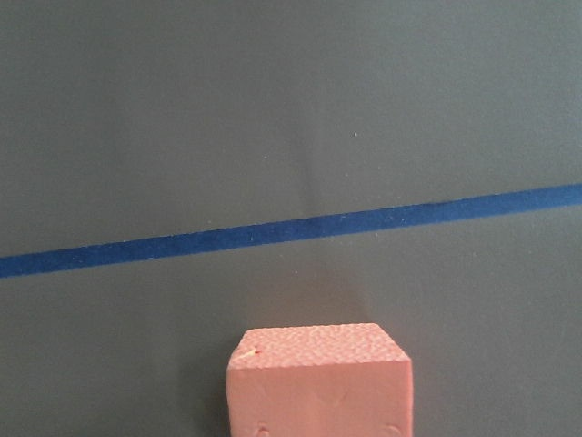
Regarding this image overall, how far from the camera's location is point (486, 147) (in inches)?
7.75

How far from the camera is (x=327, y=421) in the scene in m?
0.14

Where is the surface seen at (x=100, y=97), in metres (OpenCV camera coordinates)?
(-0.091, -0.058, 0.201)

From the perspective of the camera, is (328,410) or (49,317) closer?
(328,410)

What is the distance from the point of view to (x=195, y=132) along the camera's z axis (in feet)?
0.65

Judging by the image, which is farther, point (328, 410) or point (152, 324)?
point (152, 324)

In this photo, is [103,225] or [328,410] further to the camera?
[103,225]

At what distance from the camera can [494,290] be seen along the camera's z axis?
0.19 meters

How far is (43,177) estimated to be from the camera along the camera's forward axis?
0.652 feet

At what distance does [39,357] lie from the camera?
0.19m

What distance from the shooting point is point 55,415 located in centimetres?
19.2

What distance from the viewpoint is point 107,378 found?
19.3 centimetres

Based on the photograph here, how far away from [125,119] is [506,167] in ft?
0.59

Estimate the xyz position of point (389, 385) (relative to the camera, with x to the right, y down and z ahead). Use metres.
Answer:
(0.032, 0.053, 0.138)

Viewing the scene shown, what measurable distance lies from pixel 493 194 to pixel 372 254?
63 mm

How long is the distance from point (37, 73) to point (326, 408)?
0.20 metres

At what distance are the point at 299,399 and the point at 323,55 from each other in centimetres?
15.1

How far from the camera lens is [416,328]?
193mm

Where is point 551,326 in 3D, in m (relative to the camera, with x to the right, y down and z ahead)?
(0.118, 0.048, 0.192)

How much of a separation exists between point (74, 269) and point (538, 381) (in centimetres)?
21.8

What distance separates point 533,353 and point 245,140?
164 millimetres
